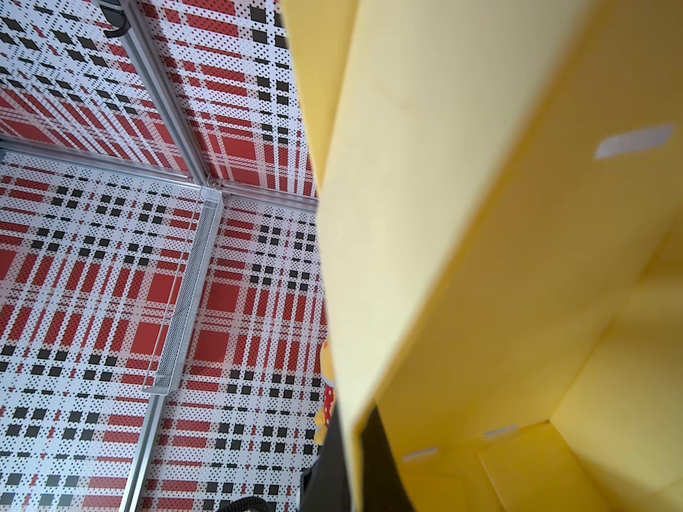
The photo places the point at (244, 286) at a depth of 78 cm.
The photo places the point at (149, 235) at a depth of 77 cm.
The photo places the point at (19, 252) at a depth of 71 cm.
The photo places the point at (224, 344) at a depth of 74 cm.
The photo places the point at (182, 396) at a depth of 69 cm.
